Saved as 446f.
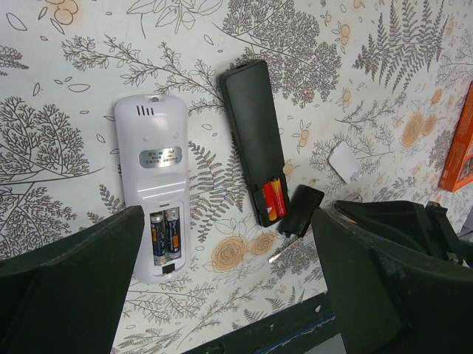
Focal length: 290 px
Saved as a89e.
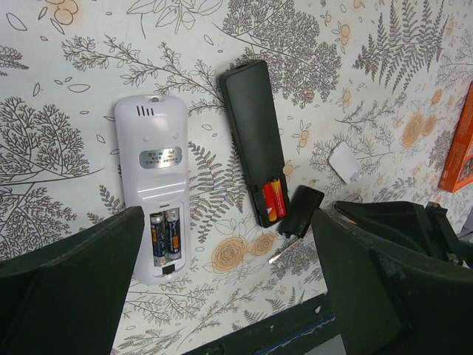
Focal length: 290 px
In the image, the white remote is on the left.
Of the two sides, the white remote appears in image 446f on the left.
